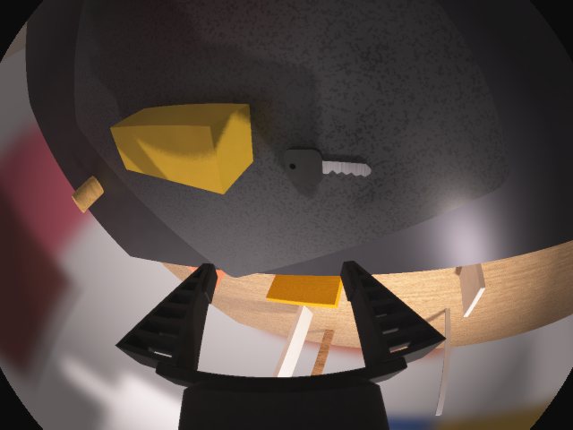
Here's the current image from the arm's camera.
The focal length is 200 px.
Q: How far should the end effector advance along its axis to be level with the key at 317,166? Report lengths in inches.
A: around 1 in
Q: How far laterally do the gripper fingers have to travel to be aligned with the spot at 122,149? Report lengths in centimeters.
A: left 12 cm
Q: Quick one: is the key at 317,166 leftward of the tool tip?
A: no
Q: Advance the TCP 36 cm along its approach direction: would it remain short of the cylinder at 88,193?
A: no
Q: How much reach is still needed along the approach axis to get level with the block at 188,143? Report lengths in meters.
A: around 0.01 m
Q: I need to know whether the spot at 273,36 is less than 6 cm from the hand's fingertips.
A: no
